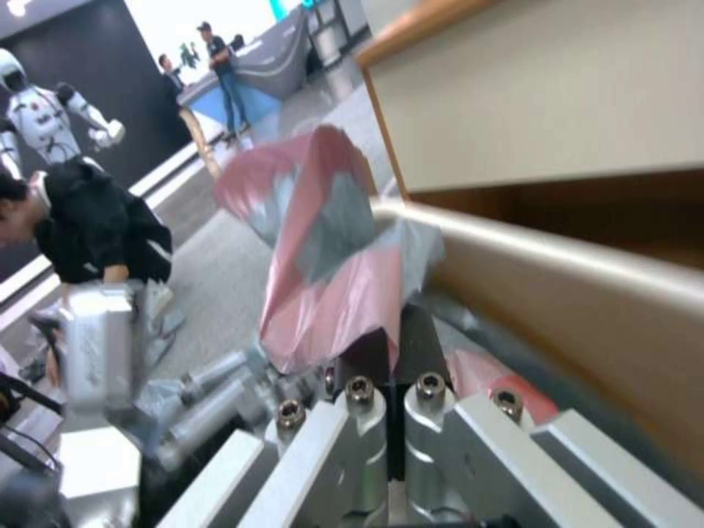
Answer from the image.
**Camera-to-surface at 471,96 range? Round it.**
41 centimeters

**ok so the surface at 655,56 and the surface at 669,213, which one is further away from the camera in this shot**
the surface at 669,213

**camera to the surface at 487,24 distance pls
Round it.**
36 centimeters

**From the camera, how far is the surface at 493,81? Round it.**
39 centimeters

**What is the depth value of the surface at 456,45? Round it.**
39 centimeters

